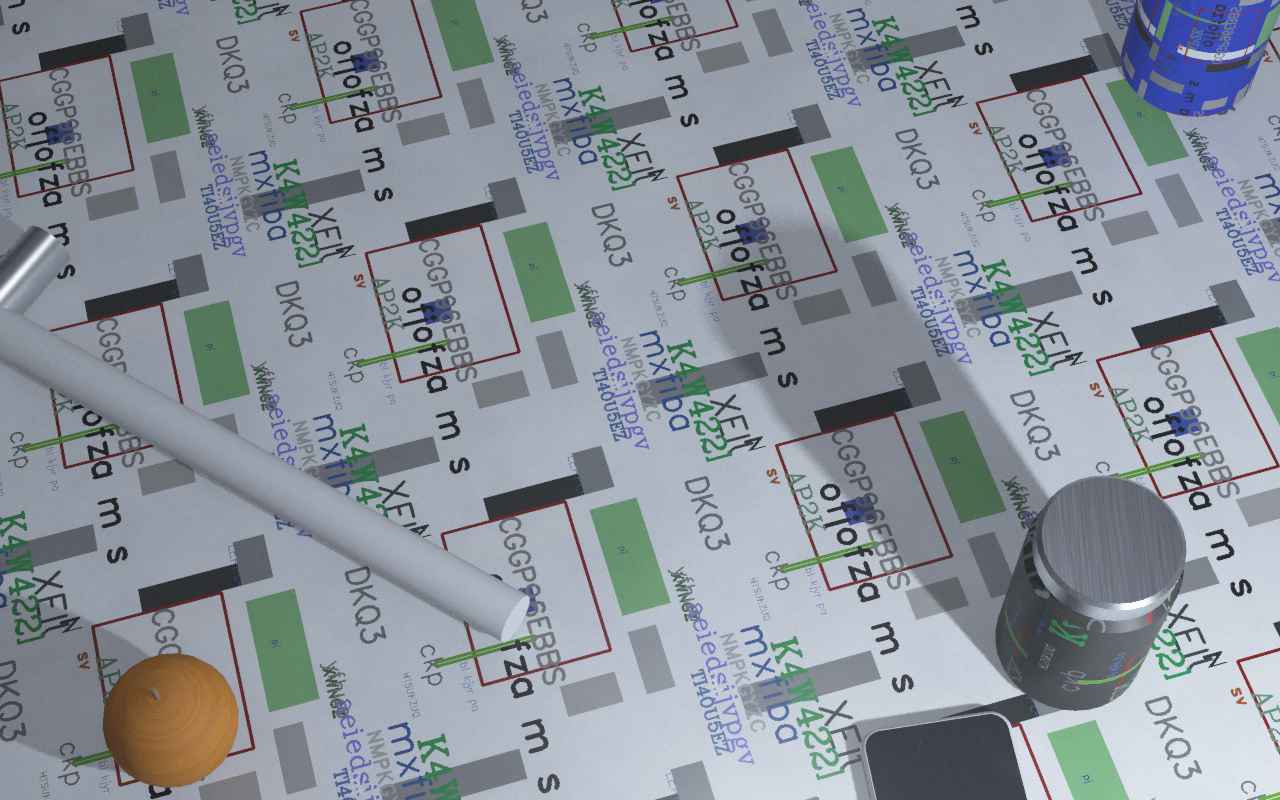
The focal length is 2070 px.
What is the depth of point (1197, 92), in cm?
110.0
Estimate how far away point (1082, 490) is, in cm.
88.4
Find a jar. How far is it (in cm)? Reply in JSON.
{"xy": [1090, 592], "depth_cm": 86.1}
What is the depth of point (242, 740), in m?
0.956
